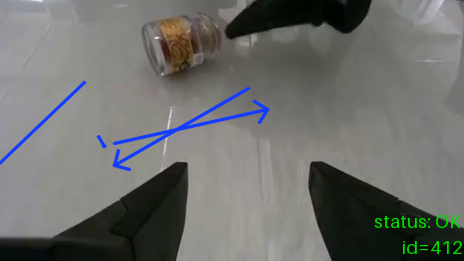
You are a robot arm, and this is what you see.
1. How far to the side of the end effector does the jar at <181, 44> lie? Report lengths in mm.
Left by 41 millimeters
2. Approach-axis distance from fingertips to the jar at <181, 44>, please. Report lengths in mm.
139 millimeters
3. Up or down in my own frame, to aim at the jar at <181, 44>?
Up
